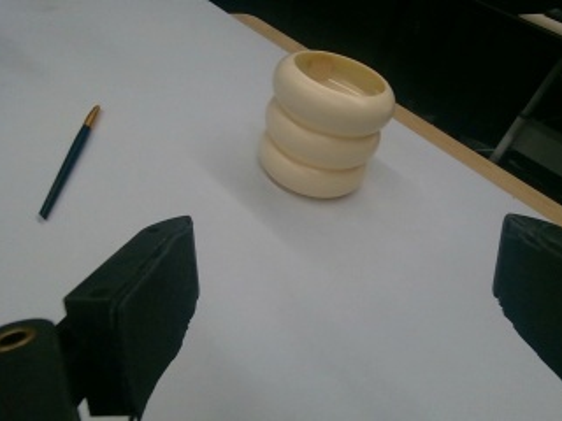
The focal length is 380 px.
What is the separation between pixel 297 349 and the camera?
9.05 inches

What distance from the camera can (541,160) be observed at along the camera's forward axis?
1.525m

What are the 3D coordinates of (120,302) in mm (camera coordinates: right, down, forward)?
(-26, 15, 64)

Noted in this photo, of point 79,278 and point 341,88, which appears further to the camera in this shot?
point 341,88

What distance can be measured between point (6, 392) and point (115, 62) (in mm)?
459

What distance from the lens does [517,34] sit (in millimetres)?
964

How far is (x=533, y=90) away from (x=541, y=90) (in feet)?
0.855

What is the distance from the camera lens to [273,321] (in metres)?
0.240

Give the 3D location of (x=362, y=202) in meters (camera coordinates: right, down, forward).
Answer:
(0.076, -0.007, 0.350)

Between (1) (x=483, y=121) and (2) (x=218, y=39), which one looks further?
(1) (x=483, y=121)

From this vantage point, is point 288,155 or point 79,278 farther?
point 288,155

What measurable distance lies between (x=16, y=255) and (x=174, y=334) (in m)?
0.207

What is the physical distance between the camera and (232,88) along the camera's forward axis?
0.459m

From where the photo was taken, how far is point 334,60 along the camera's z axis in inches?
13.37

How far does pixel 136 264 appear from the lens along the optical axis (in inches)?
2.96

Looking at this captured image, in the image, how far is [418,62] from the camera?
1.850 metres

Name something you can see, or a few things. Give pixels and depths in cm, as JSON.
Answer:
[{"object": "cup", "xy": [325, 123], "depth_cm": 28.4}, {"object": "brush", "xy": [69, 162], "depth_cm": 30.1}]

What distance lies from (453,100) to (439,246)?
195.4 cm
